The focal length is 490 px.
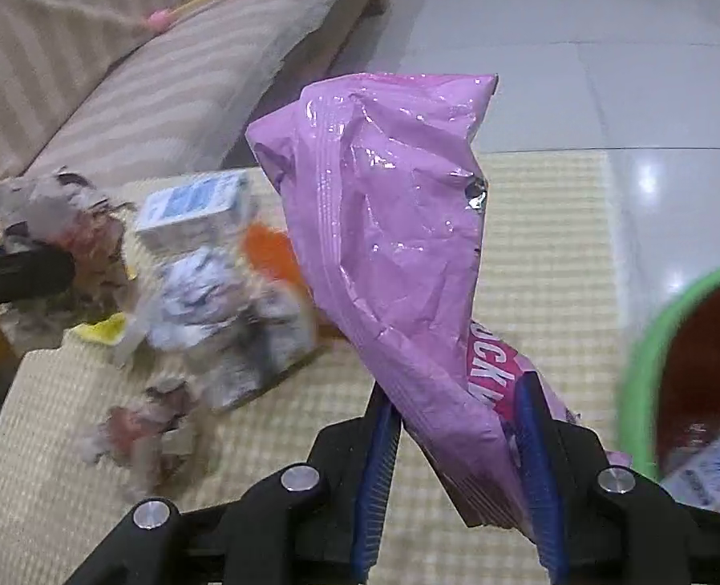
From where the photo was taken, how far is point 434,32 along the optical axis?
1.59 metres

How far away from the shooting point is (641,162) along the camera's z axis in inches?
37.19

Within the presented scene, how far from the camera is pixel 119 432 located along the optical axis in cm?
28.0

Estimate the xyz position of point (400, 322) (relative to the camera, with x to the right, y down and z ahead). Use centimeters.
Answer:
(0.8, 0.6, 10.4)

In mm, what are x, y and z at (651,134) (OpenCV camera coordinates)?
(686, -381, 988)

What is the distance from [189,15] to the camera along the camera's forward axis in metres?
1.29

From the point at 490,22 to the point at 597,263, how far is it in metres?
1.59

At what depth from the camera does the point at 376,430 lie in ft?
0.32

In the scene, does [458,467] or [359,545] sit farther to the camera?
[458,467]

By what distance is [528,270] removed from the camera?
0.32 metres

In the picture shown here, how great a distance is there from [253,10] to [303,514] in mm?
1291

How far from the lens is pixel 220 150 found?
31.02 inches

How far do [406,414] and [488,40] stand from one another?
165.9 centimetres

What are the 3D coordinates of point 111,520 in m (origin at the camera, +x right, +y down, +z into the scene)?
(-0.186, 0.162, 0.296)

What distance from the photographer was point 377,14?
181.5cm

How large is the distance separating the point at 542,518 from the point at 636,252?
0.89 meters

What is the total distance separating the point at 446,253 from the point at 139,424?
255 millimetres

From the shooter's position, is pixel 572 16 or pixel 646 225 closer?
pixel 646 225

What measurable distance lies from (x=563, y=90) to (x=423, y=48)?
0.56 meters

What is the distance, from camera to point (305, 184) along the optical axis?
0.364ft

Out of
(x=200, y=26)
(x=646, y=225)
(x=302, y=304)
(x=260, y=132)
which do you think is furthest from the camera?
(x=200, y=26)

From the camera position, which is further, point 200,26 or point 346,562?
point 200,26

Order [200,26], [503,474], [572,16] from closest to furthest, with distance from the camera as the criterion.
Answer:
[503,474], [200,26], [572,16]
